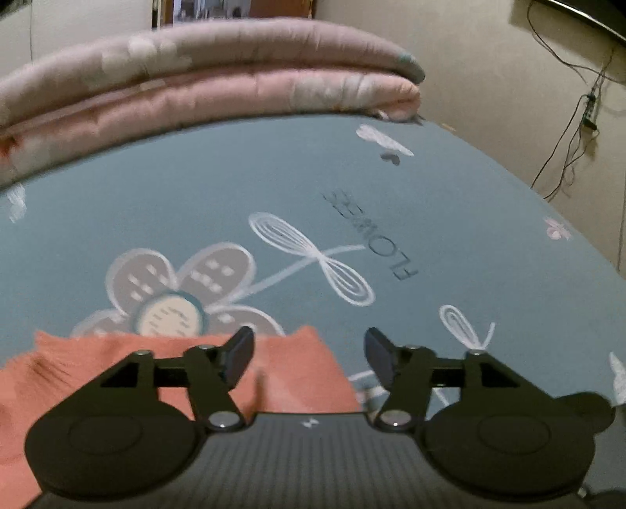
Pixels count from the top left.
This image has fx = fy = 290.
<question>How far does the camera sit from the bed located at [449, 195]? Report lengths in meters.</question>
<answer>Approx. 0.387 m.</answer>
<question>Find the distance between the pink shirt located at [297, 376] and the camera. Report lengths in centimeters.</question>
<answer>Approx. 16.6 cm.</answer>
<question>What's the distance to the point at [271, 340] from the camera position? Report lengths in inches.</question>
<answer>Approx. 7.4 in.</answer>
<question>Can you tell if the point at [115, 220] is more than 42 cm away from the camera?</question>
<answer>Nope.</answer>
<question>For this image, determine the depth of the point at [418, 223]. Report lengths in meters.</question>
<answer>Approx. 0.321 m.</answer>
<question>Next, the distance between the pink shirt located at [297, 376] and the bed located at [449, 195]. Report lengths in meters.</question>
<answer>Approx. 0.348 m.</answer>
